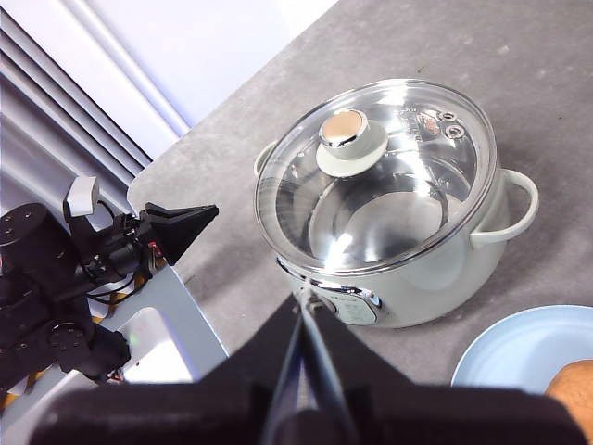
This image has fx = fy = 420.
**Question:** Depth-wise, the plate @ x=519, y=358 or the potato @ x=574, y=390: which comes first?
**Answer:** The potato

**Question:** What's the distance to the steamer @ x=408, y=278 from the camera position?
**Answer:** 35.4 centimeters

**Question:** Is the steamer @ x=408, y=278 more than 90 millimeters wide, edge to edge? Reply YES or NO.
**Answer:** YES

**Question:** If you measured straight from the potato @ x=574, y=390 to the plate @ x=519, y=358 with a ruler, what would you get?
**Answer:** 7.3 centimeters

